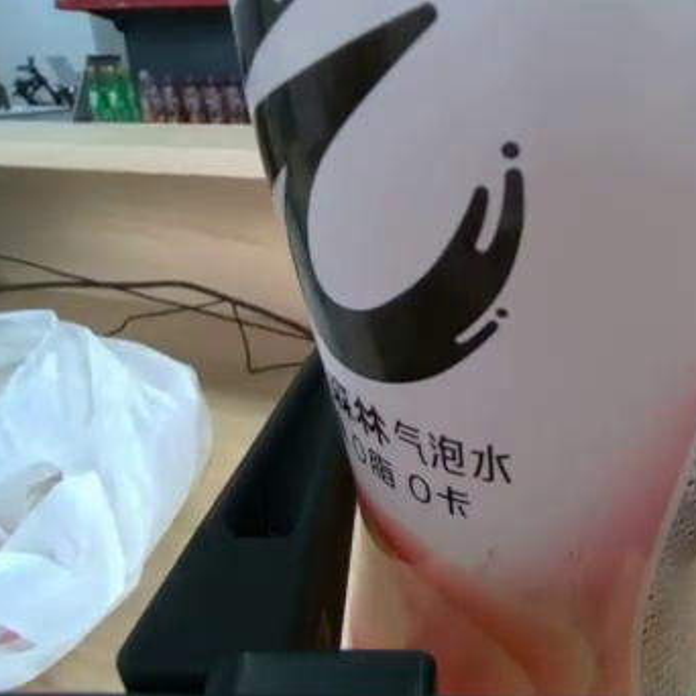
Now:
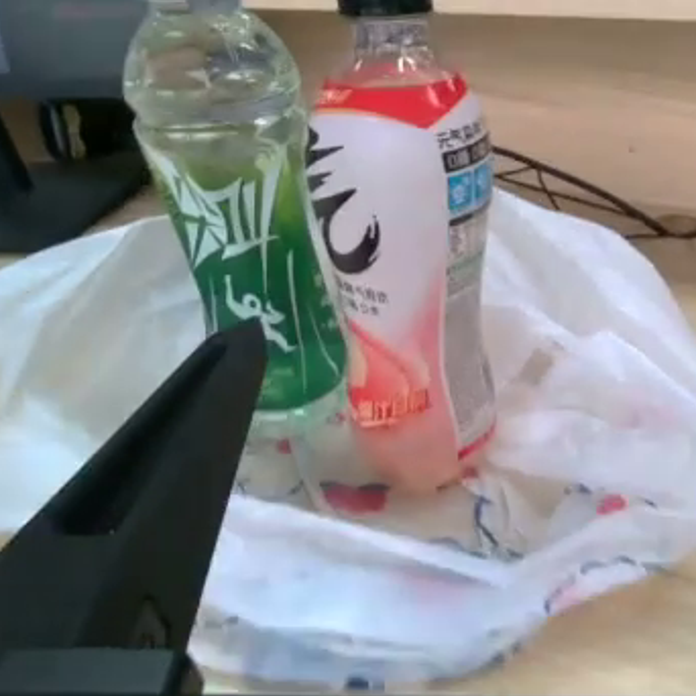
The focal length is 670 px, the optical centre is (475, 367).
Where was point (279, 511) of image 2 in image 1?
out of view
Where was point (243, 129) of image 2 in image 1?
out of view
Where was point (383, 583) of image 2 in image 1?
out of view
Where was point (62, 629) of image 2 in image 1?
on the gripper
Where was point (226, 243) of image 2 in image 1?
out of view
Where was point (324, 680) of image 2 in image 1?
out of view
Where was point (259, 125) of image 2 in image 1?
out of view
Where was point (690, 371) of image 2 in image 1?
[134, 504]
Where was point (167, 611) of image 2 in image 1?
on the gripper
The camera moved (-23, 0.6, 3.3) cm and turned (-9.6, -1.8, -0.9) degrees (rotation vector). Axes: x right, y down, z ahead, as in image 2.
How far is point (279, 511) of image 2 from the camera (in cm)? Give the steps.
Match in image 1: out of view, so can't triangulate
Depth ≈ 23.4 cm
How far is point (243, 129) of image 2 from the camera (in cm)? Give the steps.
Match in image 1: out of view, so can't triangulate
Depth ≈ 24.2 cm
